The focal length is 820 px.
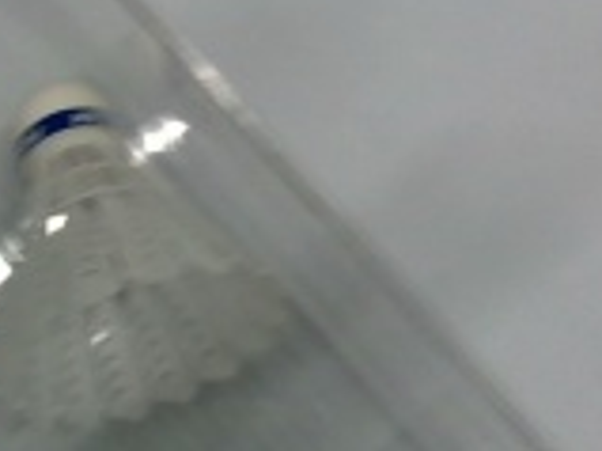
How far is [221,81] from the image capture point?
0.738ft

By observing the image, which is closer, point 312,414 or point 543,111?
point 312,414

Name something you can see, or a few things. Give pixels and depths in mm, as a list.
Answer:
- shuttlecock (111, 267): 211 mm

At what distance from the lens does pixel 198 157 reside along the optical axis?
0.720ft

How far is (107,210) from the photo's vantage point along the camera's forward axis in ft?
0.704

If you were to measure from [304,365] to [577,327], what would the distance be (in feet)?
0.223

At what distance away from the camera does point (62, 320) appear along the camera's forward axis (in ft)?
0.677

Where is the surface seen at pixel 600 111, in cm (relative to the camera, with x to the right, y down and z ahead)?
(7.8, -3.0, 22.7)

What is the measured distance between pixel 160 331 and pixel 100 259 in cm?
2.5

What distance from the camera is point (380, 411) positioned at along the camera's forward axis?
0.205 meters

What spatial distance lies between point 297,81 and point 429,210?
0.163ft

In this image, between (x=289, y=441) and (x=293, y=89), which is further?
(x=293, y=89)

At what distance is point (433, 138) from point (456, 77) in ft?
0.061

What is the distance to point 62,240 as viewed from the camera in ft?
0.696

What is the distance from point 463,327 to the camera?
211 millimetres

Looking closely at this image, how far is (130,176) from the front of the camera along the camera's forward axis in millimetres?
217

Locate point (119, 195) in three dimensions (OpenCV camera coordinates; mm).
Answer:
(-49, -8, 216)
